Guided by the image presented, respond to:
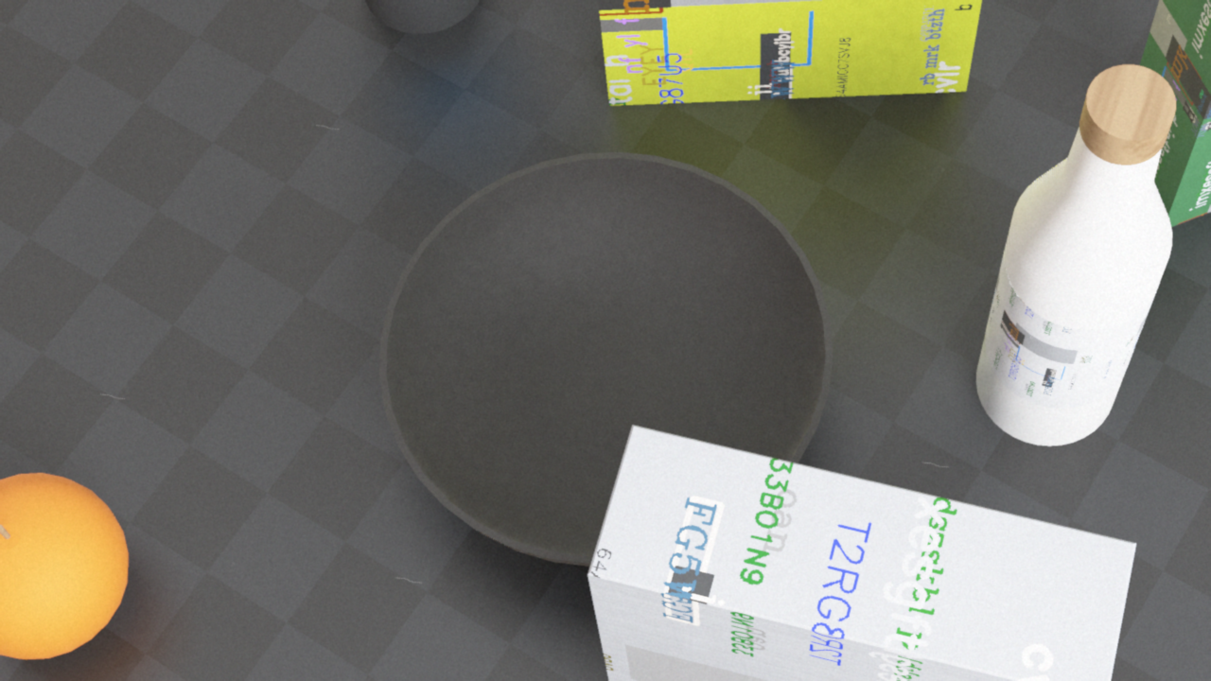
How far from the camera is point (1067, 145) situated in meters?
0.989

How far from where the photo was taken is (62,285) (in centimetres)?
98.8

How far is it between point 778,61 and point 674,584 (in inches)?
14.02

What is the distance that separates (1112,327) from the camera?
0.823 metres

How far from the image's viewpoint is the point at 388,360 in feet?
2.962

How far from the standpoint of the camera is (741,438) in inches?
36.37

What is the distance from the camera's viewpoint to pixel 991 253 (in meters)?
0.967

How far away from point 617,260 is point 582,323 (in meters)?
0.032

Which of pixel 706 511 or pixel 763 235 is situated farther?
pixel 763 235

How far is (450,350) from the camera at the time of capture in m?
0.941

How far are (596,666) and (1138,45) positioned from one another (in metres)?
0.390

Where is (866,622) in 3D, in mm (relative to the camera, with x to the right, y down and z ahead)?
(83, 90, 683)

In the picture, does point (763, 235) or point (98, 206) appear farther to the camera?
point (98, 206)

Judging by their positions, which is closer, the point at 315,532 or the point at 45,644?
the point at 45,644

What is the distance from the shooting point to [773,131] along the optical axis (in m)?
1.001

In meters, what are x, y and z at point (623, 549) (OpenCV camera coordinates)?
(0.006, 0.068, 0.699)

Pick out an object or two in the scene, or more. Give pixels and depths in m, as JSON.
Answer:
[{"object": "bottle", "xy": [1080, 268], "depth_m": 0.791}]
